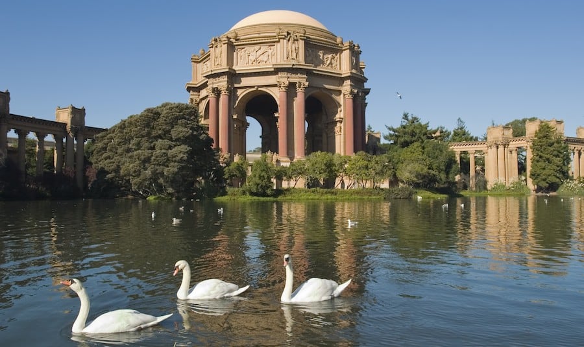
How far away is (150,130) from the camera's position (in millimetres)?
46344

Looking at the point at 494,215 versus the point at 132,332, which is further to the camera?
the point at 494,215

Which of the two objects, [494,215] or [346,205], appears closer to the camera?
[494,215]

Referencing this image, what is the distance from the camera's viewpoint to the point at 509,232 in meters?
18.6

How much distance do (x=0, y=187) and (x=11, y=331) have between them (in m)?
43.6

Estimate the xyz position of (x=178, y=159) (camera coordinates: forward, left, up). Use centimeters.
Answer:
(4278, 993, 125)

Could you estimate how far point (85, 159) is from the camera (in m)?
62.9

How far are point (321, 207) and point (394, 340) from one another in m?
27.2

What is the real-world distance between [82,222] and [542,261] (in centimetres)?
1912

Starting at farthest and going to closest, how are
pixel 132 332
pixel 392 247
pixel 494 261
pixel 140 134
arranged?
pixel 140 134 > pixel 392 247 > pixel 494 261 > pixel 132 332

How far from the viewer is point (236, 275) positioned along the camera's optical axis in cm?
1079

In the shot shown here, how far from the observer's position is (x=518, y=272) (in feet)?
36.6

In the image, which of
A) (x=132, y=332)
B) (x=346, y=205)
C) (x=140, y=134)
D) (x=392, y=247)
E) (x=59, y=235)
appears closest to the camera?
(x=132, y=332)

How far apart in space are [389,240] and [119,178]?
40.3m

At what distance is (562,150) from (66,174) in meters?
65.4

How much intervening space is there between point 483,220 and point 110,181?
135 feet

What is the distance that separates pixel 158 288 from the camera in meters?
9.63

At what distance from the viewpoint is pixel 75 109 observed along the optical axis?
6150cm

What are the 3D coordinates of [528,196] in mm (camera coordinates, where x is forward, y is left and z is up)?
(64000, -31028, -2979)

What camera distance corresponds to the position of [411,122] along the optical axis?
64938 millimetres

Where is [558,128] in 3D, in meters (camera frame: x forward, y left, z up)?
(76.19, -41.60, 7.09)

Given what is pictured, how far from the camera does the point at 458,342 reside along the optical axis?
6.60 m

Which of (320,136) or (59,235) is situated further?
(320,136)
